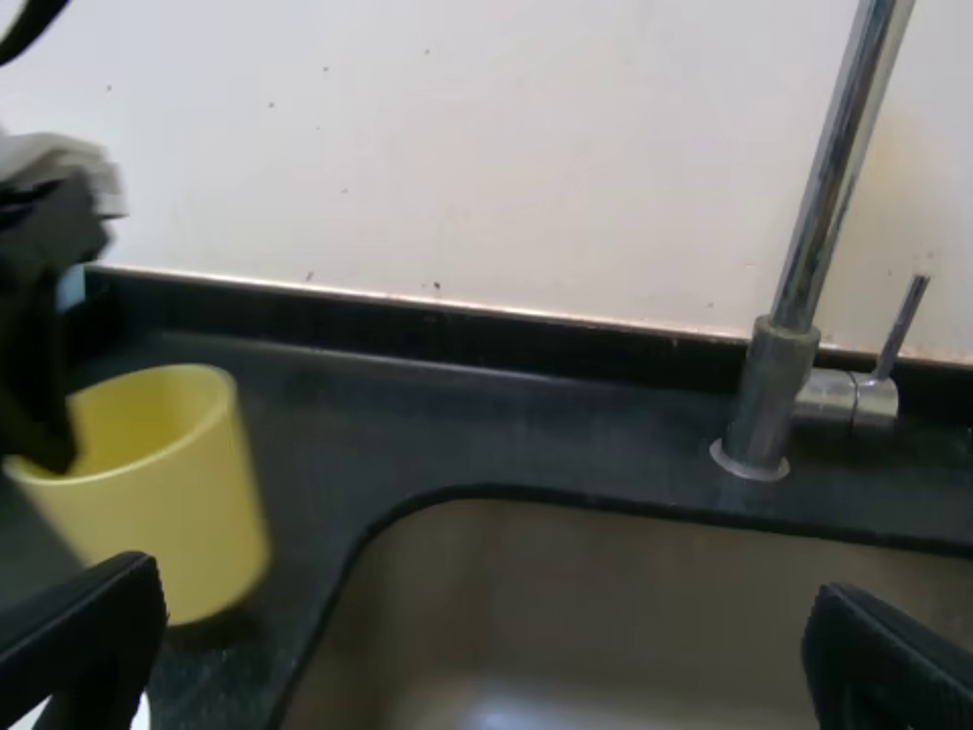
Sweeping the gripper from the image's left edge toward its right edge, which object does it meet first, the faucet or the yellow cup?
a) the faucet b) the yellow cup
b)
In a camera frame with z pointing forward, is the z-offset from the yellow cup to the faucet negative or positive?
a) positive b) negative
a)
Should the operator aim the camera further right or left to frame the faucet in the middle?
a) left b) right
b)
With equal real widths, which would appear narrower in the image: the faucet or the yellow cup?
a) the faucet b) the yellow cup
a)
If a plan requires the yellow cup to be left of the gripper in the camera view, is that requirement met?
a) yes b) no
a)
